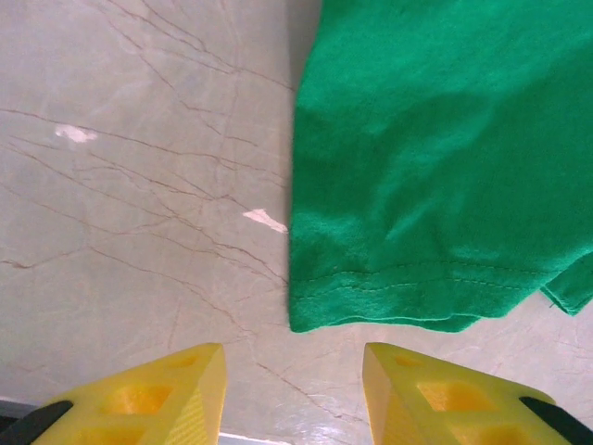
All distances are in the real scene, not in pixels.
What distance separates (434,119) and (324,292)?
0.063 metres

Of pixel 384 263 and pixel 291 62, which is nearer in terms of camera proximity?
pixel 291 62

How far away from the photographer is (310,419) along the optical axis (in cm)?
15.8

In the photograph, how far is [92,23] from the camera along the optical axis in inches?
3.04

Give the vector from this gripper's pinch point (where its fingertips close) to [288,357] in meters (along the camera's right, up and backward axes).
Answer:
(-0.002, -0.015, -0.044)

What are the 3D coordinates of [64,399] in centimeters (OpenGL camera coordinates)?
(-4.0, -3.1, -6.4)

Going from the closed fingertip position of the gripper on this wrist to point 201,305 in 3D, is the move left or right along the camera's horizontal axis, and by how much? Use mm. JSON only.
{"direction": "left", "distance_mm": 30}

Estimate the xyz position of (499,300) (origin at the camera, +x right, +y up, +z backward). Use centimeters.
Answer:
(7.1, -2.6, -12.3)

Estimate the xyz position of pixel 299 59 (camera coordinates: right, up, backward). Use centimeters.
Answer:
(0.2, 4.0, -8.8)

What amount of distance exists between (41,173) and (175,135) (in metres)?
0.035

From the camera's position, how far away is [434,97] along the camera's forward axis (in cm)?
9.5

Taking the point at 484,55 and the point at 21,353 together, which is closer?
the point at 484,55

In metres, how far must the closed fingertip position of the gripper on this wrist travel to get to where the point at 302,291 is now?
0.030

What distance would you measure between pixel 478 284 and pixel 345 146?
0.068 meters

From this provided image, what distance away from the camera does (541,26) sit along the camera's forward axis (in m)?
0.091

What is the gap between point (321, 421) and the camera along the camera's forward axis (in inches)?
6.30

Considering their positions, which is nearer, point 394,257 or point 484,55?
point 484,55

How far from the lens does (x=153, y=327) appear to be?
0.119 m

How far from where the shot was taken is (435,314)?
0.414 feet

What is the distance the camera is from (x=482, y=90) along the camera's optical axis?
0.097 meters

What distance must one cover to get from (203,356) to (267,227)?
1.65 inches

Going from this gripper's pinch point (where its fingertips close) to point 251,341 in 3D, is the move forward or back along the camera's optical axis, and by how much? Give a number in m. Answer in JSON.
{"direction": "forward", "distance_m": 0.037}

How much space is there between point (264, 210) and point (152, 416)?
0.199 feet

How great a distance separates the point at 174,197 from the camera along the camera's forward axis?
0.325ft
